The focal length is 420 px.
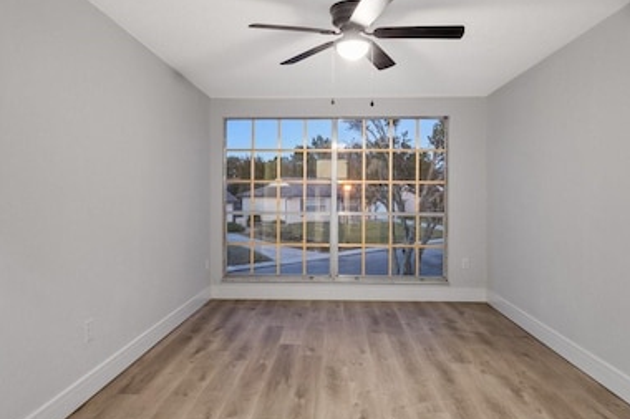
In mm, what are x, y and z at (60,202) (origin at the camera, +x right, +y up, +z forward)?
(-1398, 40, 2333)

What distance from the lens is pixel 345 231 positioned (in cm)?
526

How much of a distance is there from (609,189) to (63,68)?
3.41m

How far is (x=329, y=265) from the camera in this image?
17.3 feet

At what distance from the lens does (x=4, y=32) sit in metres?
1.91

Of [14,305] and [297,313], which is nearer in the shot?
[14,305]

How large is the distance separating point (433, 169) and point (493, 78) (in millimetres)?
1325

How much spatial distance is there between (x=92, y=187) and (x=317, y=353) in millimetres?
2023

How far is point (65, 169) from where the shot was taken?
237 centimetres

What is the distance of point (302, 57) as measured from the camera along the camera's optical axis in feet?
9.41

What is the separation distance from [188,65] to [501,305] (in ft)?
13.1

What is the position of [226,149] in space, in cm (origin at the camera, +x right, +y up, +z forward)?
(-109, 74, 520)

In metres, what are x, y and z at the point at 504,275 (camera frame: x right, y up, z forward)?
(2.02, -0.70, 4.52)

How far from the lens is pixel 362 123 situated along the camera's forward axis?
5.19 m

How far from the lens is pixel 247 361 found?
10.4 feet

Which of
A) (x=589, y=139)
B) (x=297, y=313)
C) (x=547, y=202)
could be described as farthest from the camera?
(x=297, y=313)

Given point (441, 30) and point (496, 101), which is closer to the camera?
point (441, 30)

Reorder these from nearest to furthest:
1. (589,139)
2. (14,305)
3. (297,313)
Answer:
(14,305) < (589,139) < (297,313)

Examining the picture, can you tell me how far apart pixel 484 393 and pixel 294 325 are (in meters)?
1.89

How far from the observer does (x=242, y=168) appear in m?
5.26

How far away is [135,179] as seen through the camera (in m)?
3.21

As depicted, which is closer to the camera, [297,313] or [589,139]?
[589,139]

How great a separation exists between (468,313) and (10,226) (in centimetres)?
411
